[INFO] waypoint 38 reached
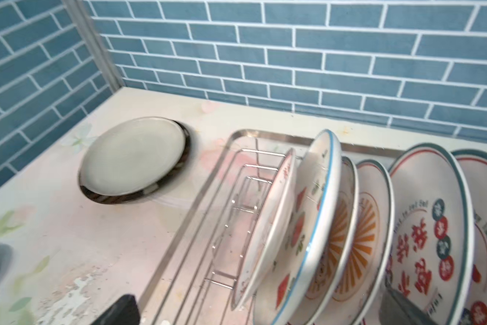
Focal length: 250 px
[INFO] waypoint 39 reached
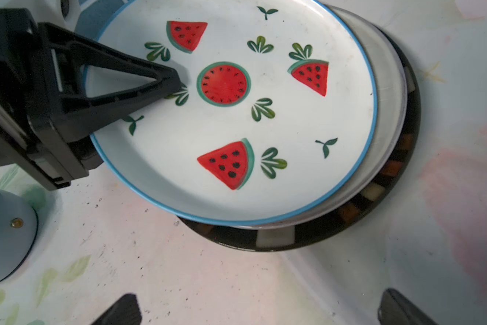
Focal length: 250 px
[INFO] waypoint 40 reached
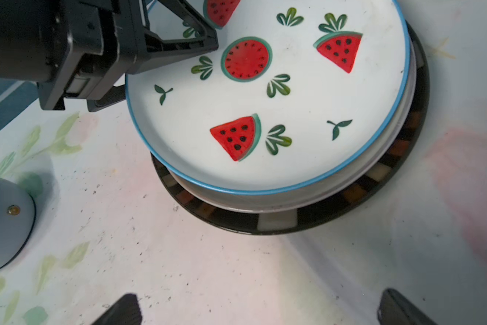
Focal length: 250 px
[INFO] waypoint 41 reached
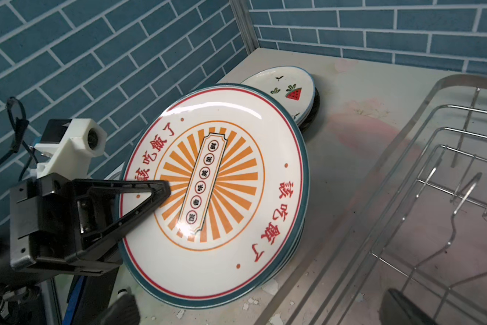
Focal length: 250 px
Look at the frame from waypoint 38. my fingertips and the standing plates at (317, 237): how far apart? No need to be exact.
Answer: 9cm
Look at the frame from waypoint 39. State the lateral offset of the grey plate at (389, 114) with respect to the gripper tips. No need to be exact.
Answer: Right 9cm
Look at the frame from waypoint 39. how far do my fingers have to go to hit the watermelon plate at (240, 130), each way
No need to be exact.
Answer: Left 1cm, up 2cm, forward 11cm
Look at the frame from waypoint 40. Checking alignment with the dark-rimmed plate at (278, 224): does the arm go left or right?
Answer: Right
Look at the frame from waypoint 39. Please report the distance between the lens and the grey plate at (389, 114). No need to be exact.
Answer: 17cm
